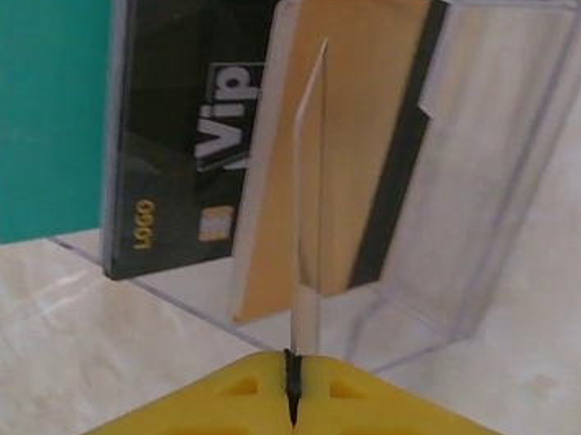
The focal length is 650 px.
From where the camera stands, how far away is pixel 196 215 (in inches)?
6.89

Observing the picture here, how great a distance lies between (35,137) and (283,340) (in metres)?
0.12

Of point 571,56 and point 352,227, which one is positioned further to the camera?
point 352,227

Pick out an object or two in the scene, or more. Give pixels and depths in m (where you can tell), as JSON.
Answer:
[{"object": "clear box", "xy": [516, 84]}, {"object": "thin card", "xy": [306, 201], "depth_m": 0.156}]

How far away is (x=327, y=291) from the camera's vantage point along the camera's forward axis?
7.16 inches

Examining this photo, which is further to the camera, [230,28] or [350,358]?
[350,358]

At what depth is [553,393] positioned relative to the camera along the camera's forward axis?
18.5 cm

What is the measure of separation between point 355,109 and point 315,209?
2.8 cm

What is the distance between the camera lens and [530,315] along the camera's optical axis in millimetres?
180

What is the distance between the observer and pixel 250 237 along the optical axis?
15.4 centimetres

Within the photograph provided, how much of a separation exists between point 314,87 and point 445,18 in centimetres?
3.7

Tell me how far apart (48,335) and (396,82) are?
27.9 cm

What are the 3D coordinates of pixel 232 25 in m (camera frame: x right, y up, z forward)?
(-0.014, 0.044, 0.146)

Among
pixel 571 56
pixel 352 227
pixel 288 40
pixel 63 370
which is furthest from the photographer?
pixel 63 370

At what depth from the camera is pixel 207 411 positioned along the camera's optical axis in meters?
0.08

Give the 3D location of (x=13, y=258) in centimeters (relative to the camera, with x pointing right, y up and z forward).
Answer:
(-15.0, -2.2, 35.2)

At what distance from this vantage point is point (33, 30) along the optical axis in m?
0.15

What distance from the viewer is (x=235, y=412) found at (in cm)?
7.6
